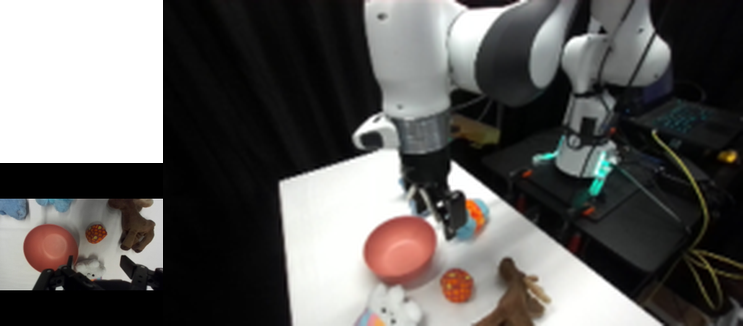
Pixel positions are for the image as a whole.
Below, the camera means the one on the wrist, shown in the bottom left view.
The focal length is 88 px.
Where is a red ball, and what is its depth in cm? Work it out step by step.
Location: (96, 233)
Endpoints: (87, 240), (102, 225)
Size in pixels = √((102 - 87)² + (240 - 225)²) = 21 px
Actual size ≈ 7.2 cm
Depth = focal length · actual size / size in pixels = 88 · 7.2 / 21 = 30.2 cm
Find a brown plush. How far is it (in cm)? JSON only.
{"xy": [134, 225], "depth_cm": 27.2}
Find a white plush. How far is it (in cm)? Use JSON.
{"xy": [89, 266], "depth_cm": 31.6}
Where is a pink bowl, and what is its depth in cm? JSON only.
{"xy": [50, 247], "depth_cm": 34.2}
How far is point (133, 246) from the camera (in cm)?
31.0
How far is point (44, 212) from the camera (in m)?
0.310
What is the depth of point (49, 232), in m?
0.318
